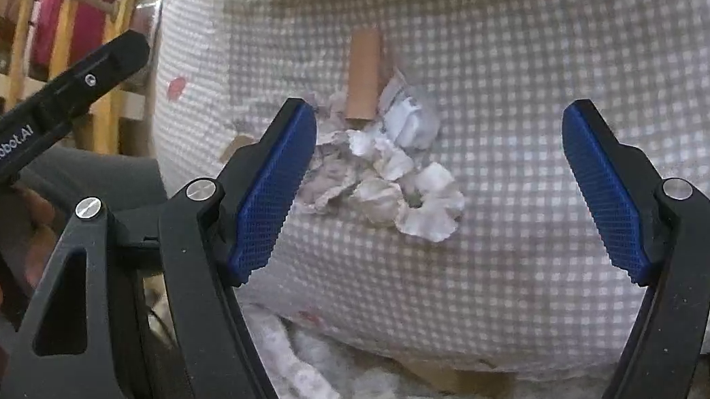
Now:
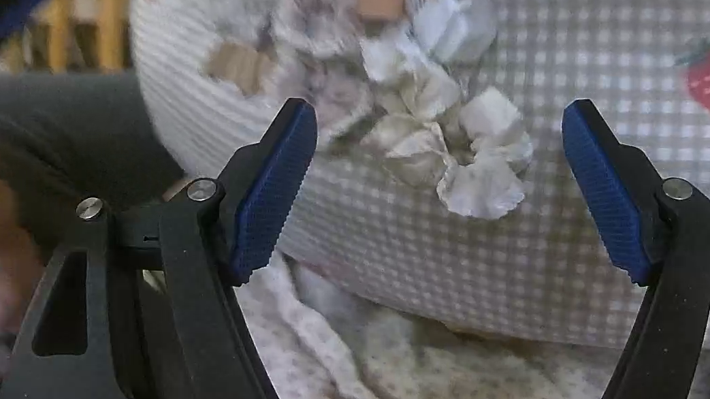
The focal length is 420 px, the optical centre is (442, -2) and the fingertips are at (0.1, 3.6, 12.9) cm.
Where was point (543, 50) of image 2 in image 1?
[472, 137]
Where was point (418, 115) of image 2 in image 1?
[385, 178]
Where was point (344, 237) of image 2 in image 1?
[335, 282]
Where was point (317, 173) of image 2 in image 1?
[315, 230]
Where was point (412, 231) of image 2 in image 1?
[385, 269]
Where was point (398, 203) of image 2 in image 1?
[374, 248]
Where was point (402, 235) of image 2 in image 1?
[379, 273]
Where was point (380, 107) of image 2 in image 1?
[361, 179]
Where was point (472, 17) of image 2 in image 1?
[422, 116]
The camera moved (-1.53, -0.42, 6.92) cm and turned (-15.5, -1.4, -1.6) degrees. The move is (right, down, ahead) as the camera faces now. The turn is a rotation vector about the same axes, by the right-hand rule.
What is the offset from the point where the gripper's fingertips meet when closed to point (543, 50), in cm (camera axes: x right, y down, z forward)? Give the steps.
Match in image 1: (472, 137)
Lens distortion: small
Without the rotation = (472, 137) rotated by (15.5, 1.4, 1.6) degrees = (478, 20)
Shift in x = 478 - 543 = -65 px
Pixels from centre = 478 - 442 = 36 px
Depth = (focal length * move right - pixels from centre * move ahead) / shift = (420 * (-1.53) - 36 * 6.92) / (-65) = (-642.6 - 249.12) / (-65) = -891.72 / (-65) = 13.7 cm
Right of the camera = (x - centre x) * depth / focal length = (543 - 442) * 13.7 / 420 = 3.3 cm
Down from the camera = (y - centre y) * depth / focal length = (50 - (-2)) * 13.7 / 420 = 1.7 cm
From the fingertips = (right, down, depth) - fingertips = (3.3, 1.7, 13.7) - (0.1, 3.6, 12.9) = (3.2, -1.9, 0.8) cm
Would the fingertips close on that exact spot? maybe
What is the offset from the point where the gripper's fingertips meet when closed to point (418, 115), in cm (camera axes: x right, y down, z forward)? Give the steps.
Match in image 1: (385, 178)
Lens distortion: too large to triangulate
Estimated depth: about 12.0 cm
Right of the camera = (x - centre x) * depth / focal length = (418 - 442) * 12.0 / 420 = -0.7 cm
Down from the camera = (y - centre y) * depth / focal length = (115 - (-2)) * 12.0 / 420 = 3.3 cm
From the fingertips = (right, down, depth) - fingertips = (-0.7, 3.3, 12.0) - (0.1, 3.6, 12.9) = (-0.8, -0.3, -0.9) cm
Would the fingertips close on that exact spot? yes
